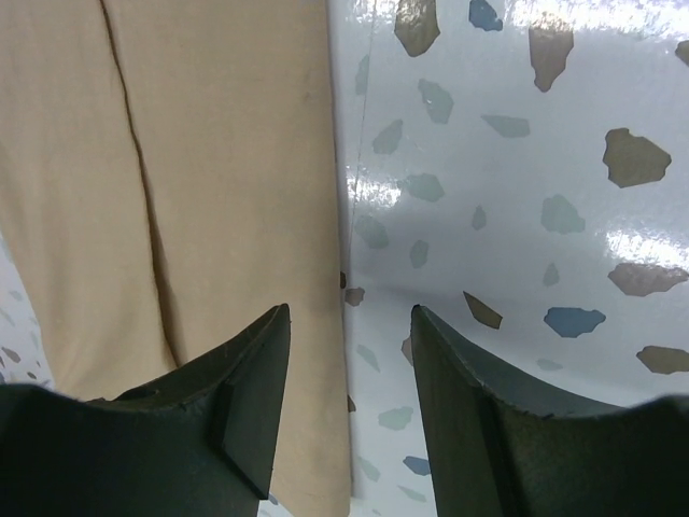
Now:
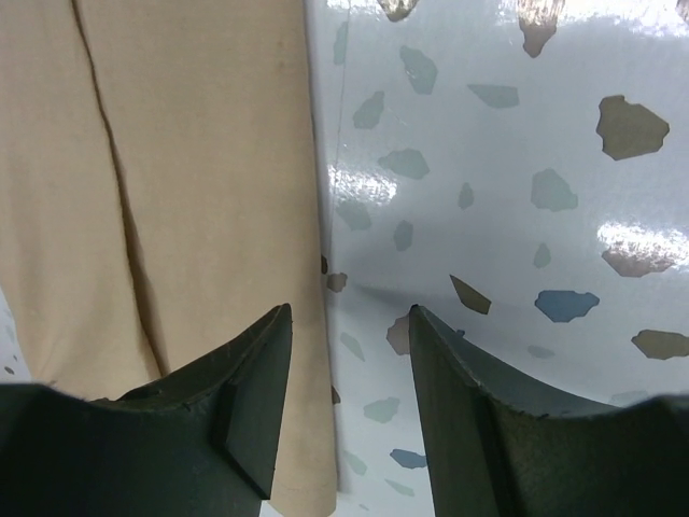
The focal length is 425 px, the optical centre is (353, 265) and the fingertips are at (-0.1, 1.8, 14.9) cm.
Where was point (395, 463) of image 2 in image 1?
[408, 470]
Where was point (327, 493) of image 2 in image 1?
[342, 498]
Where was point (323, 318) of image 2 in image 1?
[341, 330]
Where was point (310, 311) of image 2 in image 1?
[328, 323]
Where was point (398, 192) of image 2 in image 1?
[415, 213]
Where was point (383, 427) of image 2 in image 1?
[397, 434]
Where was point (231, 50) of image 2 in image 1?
[260, 80]
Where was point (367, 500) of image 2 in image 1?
[380, 505]
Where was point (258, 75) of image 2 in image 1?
[285, 105]
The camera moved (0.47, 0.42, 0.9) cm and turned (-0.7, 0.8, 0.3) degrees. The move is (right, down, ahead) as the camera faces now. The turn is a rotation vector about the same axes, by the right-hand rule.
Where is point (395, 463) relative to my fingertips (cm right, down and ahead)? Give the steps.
In image 1: (408, 470)
Lens distortion: small
Without the rotation = (408, 470) rotated by (0.7, -0.8, -0.3) degrees = (403, 463)
Parallax in x = 403 - 395 = 8 px, too small to triangulate
Estimated depth ≈ 19.8 cm
Right of the camera = (x - centre x) * depth / focal length = (395 - 353) * 19.8 / 425 = 2.0 cm
Down from the camera = (y - centre y) * depth / focal length = (463 - 265) * 19.8 / 425 = 9.2 cm
From the fingertips = (right, down, depth) - fingertips = (2.0, 9.2, 19.8) - (-0.1, 1.8, 14.9) = (2.1, 7.4, 4.9) cm
Would the fingertips close on that exact spot? no
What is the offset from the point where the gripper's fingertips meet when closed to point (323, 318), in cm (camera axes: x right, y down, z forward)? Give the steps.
In image 1: (341, 330)
Lens distortion: small
Without the rotation = (341, 330) rotated by (0.7, -0.8, -0.3) degrees = (335, 325)
Parallax in x = 335 - 323 = 12 px
Pixels from centre = 335 - 353 = -18 px
Depth = (focal length * move right - pixels from centre * move ahead) / parallax = (425 * 0.47 - (-18) * 0.9) / 12 = (199.75 - (-16.2)) / 12 = 215.95 / 12 = 18.0 cm
Right of the camera = (x - centre x) * depth / focal length = (323 - 353) * 18.0 / 425 = -1.3 cm
Down from the camera = (y - centre y) * depth / focal length = (318 - 265) * 18.0 / 425 = 2.2 cm
From the fingertips = (right, down, depth) - fingertips = (-1.3, 2.2, 18.0) - (-0.1, 1.8, 14.9) = (-1.2, 0.4, 3.1) cm
Would the fingertips close on that exact spot? no
